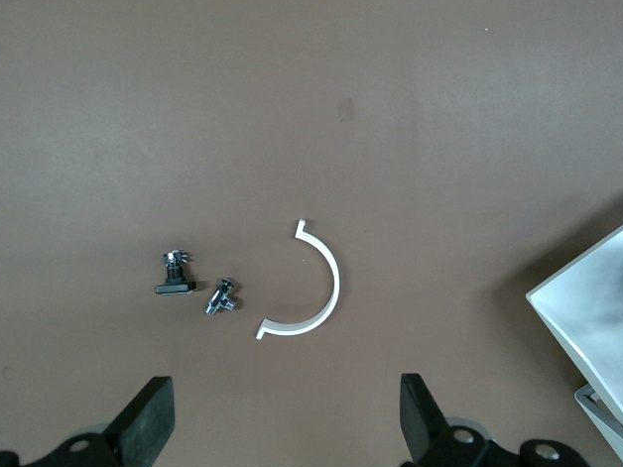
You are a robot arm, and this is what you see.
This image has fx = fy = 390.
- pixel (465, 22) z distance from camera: 508 mm.
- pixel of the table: (290, 114)
